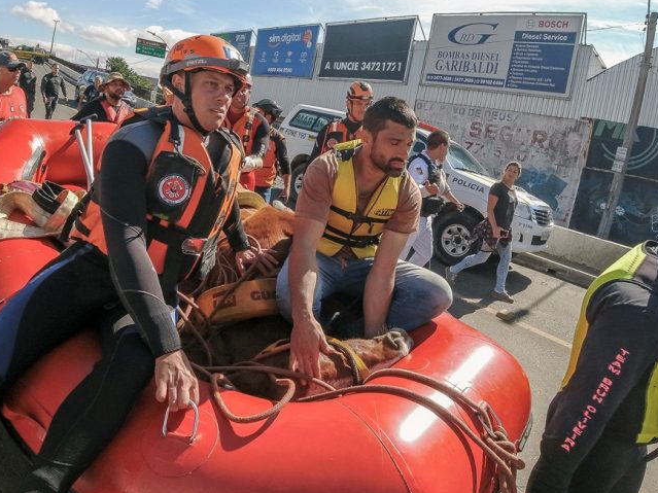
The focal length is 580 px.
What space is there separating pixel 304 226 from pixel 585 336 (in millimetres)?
1294

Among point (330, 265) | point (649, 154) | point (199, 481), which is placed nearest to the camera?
point (199, 481)

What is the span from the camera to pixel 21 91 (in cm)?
685

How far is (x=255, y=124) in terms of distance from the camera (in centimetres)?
663

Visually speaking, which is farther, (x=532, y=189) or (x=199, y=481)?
(x=532, y=189)

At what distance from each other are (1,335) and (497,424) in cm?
196

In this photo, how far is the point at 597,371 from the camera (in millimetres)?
1894

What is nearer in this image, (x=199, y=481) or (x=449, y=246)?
(x=199, y=481)

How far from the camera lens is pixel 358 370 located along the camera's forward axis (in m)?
2.51

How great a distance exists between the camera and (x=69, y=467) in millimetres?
1838

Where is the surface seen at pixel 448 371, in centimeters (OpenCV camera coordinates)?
(51, 54, 256)

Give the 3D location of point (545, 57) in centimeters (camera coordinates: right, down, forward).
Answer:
(712, -628, 1994)

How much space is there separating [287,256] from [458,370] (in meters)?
1.00

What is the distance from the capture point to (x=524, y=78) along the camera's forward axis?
2033 cm

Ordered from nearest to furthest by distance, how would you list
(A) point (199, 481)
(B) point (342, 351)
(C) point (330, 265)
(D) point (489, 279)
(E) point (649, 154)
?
(A) point (199, 481) → (B) point (342, 351) → (C) point (330, 265) → (D) point (489, 279) → (E) point (649, 154)

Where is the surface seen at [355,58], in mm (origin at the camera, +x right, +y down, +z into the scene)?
(1184, -8588, 26674)

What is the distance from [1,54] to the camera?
5.94 metres

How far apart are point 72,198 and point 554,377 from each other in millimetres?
4287

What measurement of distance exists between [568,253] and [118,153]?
10.6 metres

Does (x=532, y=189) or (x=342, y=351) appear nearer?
(x=342, y=351)

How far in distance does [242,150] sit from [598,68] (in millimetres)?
19529

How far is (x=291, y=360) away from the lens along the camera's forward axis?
8.06ft

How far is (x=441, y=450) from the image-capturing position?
2093 mm
